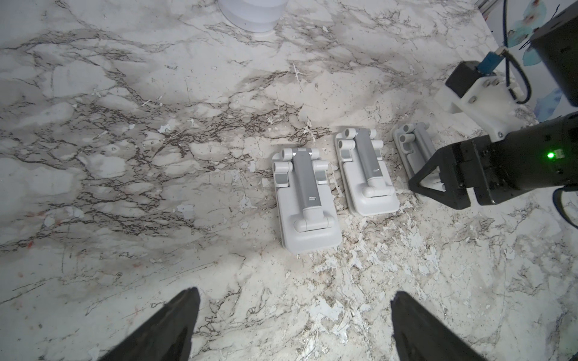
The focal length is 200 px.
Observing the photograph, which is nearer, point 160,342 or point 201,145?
point 160,342

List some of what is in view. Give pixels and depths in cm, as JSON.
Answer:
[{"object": "spare folded stand", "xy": [304, 203], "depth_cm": 21.7}]

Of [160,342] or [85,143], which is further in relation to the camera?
[85,143]

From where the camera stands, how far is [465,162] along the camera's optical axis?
0.720ft

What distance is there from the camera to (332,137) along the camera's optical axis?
0.287m

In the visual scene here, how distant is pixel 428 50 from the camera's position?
41.6 centimetres

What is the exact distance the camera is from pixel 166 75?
24.0cm

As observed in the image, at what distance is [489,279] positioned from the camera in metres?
0.297

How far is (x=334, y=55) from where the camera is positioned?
33.2 centimetres

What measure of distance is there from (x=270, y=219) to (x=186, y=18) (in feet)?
0.898

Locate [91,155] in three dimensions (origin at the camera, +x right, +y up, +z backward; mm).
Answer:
(-195, 26, -197)

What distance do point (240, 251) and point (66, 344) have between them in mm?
143

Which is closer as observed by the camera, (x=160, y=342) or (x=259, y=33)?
(x=160, y=342)

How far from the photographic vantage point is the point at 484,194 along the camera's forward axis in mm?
208

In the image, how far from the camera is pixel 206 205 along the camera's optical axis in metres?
0.214

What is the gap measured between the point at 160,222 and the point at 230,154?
0.096 m

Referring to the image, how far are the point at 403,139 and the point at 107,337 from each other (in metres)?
0.393

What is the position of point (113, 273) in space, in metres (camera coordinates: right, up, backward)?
(-0.157, -0.074, -0.178)
